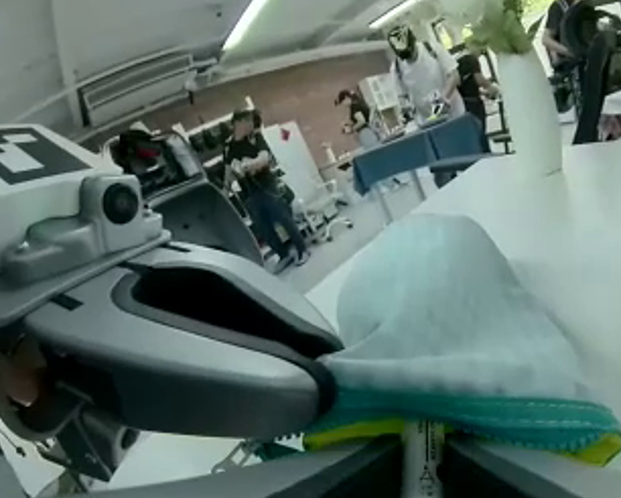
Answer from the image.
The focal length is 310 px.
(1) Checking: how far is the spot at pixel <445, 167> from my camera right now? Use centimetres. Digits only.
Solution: 86.8
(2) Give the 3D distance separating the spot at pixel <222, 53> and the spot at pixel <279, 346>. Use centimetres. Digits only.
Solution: 472.7
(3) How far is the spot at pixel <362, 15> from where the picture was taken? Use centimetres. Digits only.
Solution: 400.0
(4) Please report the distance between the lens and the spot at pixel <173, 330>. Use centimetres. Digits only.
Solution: 9.6
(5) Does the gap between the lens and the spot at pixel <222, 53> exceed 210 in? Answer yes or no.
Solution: No.
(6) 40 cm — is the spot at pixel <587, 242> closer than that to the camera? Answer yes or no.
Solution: Yes.
